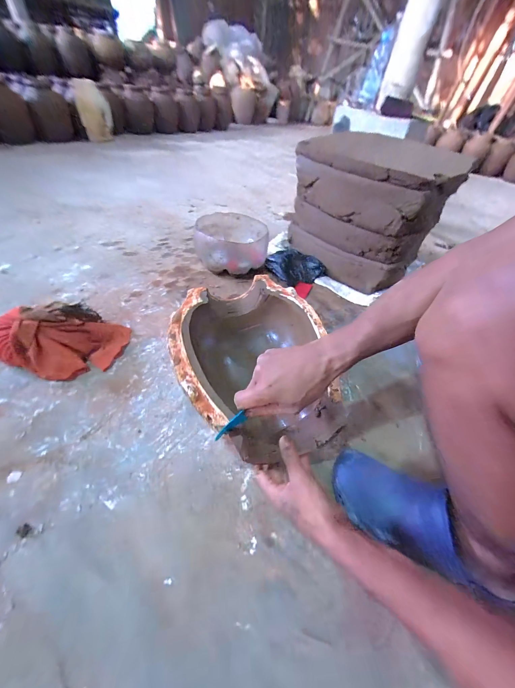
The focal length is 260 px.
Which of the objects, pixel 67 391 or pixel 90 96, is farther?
pixel 90 96

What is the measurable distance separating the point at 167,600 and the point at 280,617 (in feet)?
0.486

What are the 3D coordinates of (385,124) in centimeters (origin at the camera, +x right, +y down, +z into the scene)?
(52.7, -90.6, 106.8)

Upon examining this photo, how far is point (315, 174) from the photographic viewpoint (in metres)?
0.756

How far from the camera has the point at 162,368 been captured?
59.7 centimetres

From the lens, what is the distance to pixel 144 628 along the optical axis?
0.319 meters

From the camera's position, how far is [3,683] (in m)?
0.282

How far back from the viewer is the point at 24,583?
0.330 metres

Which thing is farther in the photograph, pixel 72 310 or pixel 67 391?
pixel 72 310

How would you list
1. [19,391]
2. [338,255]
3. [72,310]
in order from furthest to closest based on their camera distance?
[338,255]
[72,310]
[19,391]

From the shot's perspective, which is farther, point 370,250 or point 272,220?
point 272,220

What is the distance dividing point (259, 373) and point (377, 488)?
273mm

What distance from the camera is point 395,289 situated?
344mm

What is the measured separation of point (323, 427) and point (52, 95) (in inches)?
91.33

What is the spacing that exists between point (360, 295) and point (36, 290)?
98.0cm

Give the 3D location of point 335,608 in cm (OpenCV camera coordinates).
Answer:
(10.3, 34.9, 34.2)

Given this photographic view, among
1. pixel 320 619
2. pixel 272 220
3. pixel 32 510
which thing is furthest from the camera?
pixel 272 220

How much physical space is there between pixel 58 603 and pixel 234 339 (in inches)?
18.86

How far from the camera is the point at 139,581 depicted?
345 millimetres

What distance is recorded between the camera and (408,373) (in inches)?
24.80

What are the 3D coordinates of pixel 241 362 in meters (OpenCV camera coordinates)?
(-0.039, 0.043, 0.622)

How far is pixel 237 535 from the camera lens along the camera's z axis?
1.280 feet

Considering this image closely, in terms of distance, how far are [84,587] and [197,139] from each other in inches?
113.43
